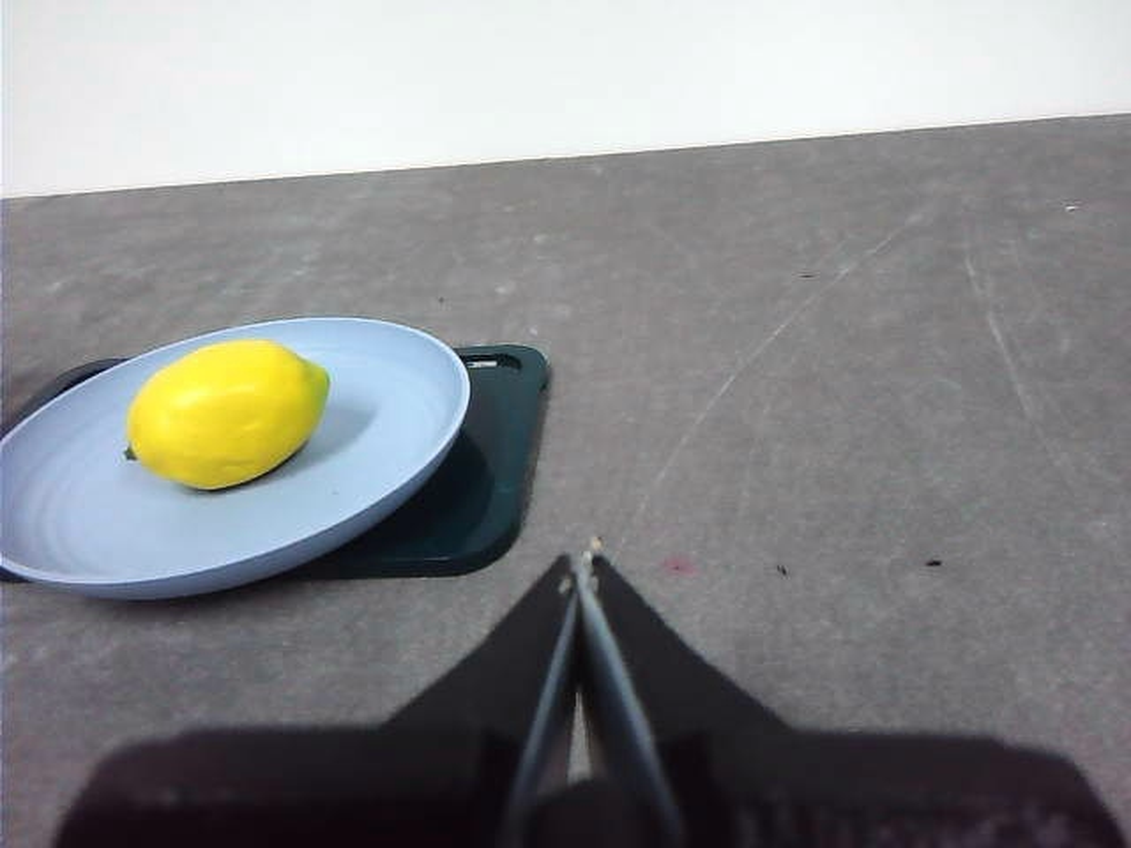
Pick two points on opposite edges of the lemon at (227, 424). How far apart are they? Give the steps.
True size ≈ 6.0 cm
Edge pixels: (227, 341), (227, 486)
Size in pixels = 486 - 341 = 145 px
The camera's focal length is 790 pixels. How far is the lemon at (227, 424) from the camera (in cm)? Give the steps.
Distance from the camera = focal length * true size / size in pixels = 790 * 6.0 / 145 = 32.7 cm
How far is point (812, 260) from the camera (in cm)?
50.1
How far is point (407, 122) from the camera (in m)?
0.722
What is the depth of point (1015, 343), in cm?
39.6
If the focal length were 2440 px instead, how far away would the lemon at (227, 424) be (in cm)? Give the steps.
Distance from the camera = focal length * true size / size in pixels = 2440 * 6.0 / 145 = 101.0 cm
